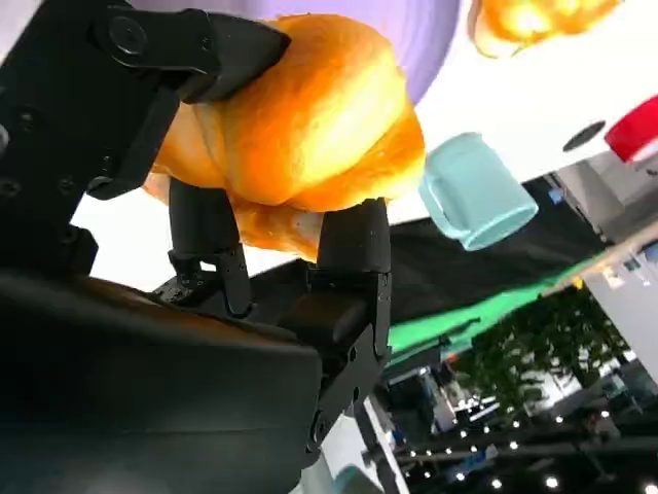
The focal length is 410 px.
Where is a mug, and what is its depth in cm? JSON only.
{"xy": [474, 197], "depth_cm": 36.6}
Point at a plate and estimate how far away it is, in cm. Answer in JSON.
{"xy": [422, 26], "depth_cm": 23.0}
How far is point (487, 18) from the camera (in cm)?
24.6
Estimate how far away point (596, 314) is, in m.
2.984
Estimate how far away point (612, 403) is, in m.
3.611
